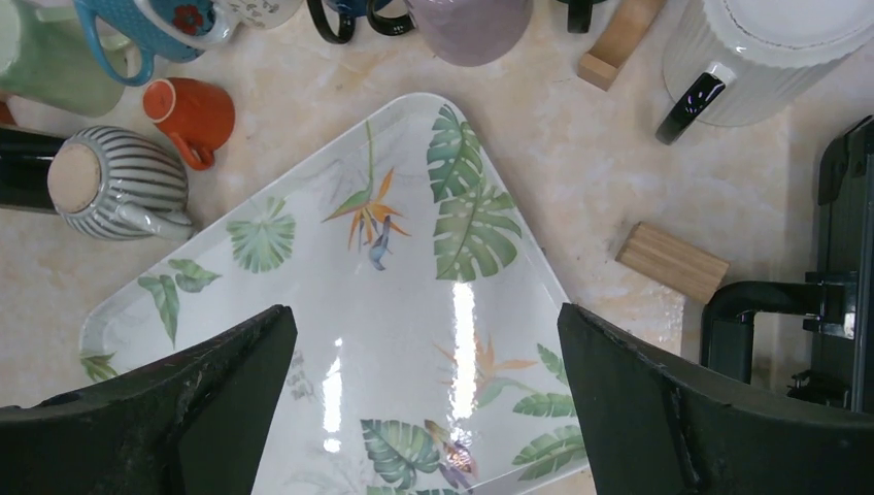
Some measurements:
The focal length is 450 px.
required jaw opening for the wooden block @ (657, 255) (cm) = 3
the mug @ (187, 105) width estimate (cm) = 7
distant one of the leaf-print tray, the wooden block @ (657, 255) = leaf-print tray
